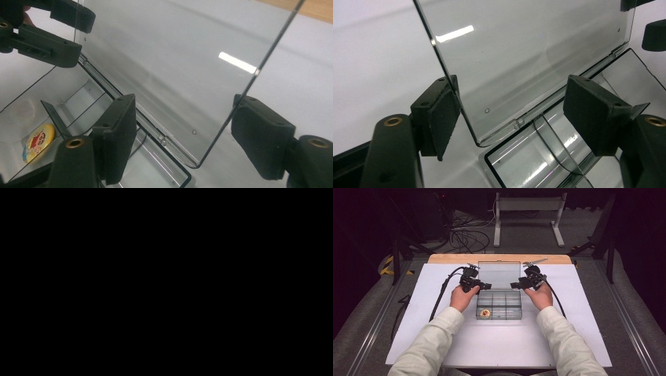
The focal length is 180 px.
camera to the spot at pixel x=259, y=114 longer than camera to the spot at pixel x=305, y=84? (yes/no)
no
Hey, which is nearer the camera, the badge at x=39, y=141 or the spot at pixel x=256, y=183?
Pretty sure it's the spot at pixel x=256, y=183.
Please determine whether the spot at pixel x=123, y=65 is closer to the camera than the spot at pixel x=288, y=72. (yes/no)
no
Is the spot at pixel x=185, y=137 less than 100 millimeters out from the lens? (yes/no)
no
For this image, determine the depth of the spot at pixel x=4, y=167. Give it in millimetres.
204 millimeters from the camera.
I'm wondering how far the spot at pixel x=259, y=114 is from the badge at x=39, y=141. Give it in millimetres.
roughly 215 millimeters
